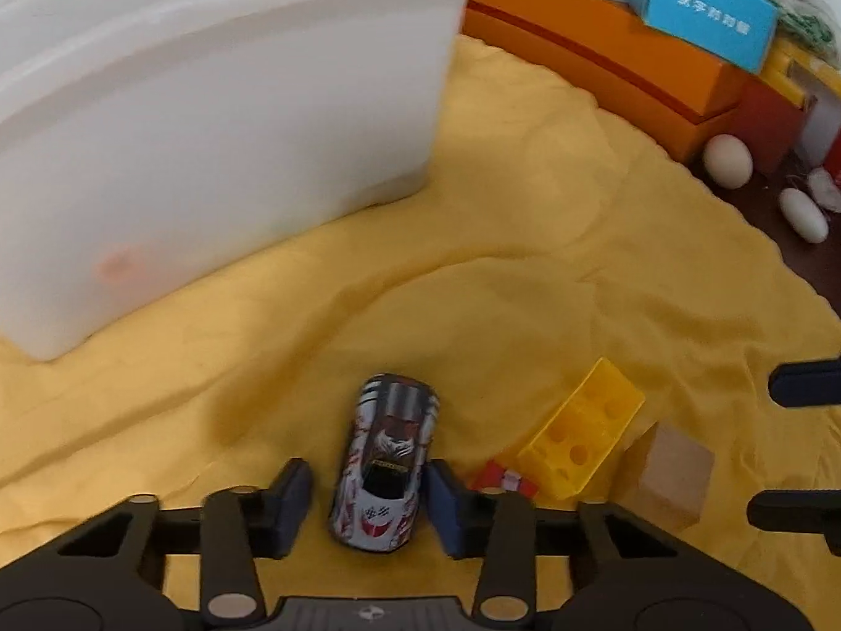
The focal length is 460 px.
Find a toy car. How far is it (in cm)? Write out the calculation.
Position in the image: (375, 499)
Edges: (364, 550), (405, 377)
Size in the image = sqrt((405 - 364)**2 + (550 - 377)**2) = 178 px
Physical size ~ 6.0 cm
Distance = focal length * physical size / size in the image = 460 * 6.0 / 178 = 15.5 cm
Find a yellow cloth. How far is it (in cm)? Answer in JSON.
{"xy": [557, 243], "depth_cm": 21.0}
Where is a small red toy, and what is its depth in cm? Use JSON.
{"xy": [495, 474], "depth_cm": 14.5}
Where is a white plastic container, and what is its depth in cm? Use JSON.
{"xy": [204, 96], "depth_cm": 13.0}
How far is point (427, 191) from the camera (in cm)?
23.7
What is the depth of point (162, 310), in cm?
20.1
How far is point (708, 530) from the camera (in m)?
0.140
